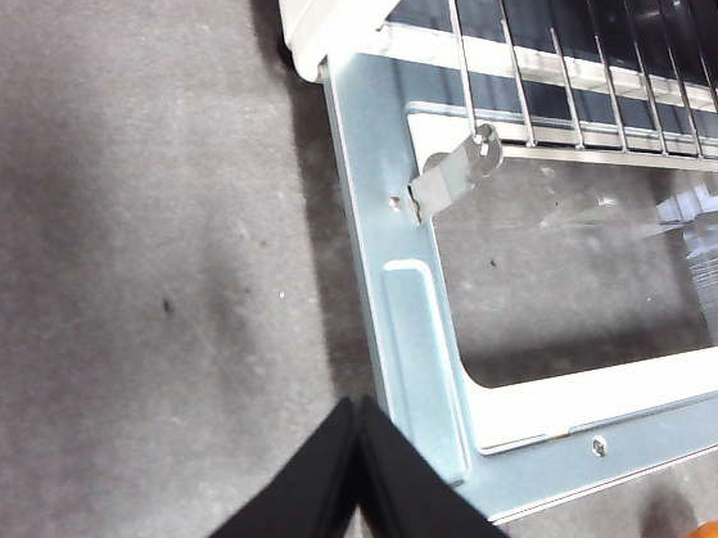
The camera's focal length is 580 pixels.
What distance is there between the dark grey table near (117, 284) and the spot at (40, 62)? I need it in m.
My estimate is 0.082 meters.
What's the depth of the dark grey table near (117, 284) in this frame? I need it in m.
Depth: 0.191 meters.
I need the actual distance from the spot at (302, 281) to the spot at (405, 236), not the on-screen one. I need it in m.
0.048 meters or so.
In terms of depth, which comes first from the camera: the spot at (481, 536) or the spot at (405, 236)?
The spot at (481, 536), it seems.
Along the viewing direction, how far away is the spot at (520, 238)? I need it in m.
Close to 0.283 meters.
